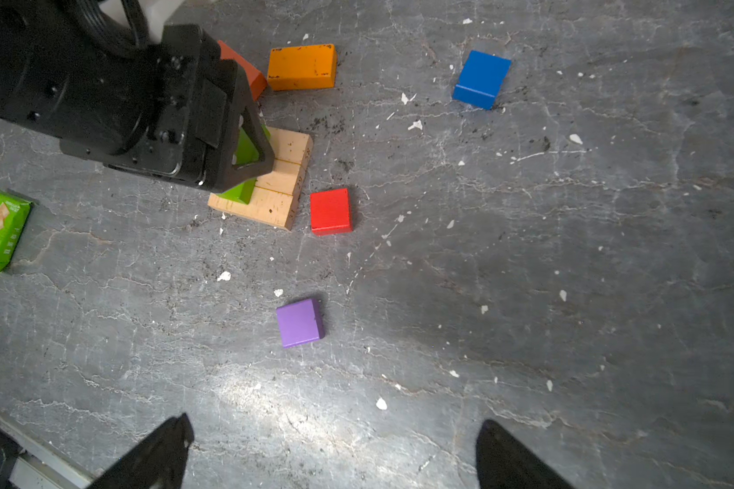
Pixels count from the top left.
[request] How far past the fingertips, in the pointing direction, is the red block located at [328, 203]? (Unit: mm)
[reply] 163mm
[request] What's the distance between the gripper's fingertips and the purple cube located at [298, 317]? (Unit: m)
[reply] 0.130m
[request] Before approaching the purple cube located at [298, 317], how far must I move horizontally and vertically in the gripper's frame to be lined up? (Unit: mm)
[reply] 23mm left; 45mm down
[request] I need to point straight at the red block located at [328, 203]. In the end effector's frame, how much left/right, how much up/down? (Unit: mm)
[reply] 1mm left; 24mm up
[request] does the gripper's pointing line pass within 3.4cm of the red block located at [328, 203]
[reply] Yes
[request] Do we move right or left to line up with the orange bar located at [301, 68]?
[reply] Left
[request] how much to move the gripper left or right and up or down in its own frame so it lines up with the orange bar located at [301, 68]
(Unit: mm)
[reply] 22mm left; 114mm up
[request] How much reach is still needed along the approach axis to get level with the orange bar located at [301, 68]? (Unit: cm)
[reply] 23.3cm
